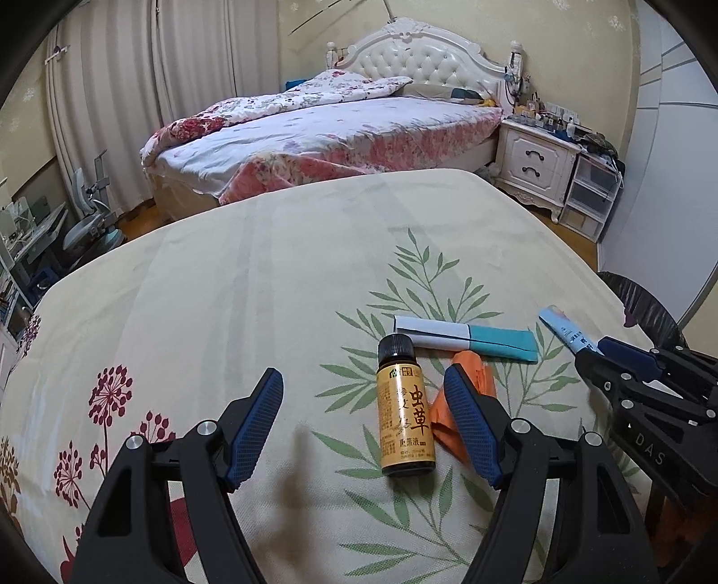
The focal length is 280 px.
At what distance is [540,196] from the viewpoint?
142.9 centimetres

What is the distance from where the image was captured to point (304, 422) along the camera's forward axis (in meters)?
0.13

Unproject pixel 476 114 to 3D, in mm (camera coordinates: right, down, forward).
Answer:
(605, -993, 1127)

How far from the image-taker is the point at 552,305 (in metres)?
0.18

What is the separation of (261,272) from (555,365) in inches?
8.95

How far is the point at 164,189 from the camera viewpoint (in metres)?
1.32

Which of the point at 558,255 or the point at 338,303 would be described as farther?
the point at 558,255

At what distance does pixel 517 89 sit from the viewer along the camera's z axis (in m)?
1.28

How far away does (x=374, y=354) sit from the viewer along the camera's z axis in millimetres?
159

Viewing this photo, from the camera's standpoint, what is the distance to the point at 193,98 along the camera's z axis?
5.543 feet

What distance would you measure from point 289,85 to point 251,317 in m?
3.37

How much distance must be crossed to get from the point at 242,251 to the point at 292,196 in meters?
0.11

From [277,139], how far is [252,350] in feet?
1.95

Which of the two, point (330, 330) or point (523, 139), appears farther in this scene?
point (523, 139)

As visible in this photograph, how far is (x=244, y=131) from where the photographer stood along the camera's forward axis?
78.1cm

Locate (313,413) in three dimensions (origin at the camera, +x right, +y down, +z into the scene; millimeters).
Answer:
(-26, 58, 135)

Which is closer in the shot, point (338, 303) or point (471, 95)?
point (338, 303)
